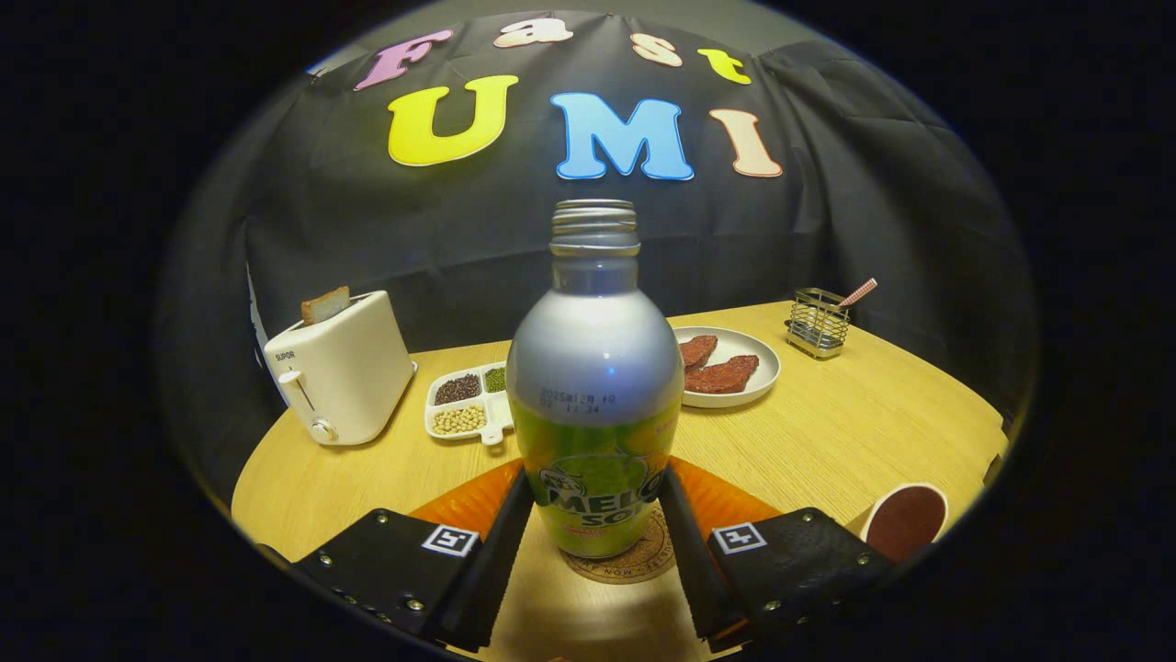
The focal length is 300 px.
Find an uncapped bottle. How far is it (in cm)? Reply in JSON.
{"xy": [594, 385], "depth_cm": 8.2}
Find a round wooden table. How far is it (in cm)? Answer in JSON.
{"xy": [845, 431], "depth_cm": 23.0}
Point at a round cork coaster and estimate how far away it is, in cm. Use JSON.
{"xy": [644, 562], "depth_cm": 14.8}
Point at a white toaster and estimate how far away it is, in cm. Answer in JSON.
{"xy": [343, 373], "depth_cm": 21.5}
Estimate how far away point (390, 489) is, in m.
0.199
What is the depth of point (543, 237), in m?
0.551
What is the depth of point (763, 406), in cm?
29.5
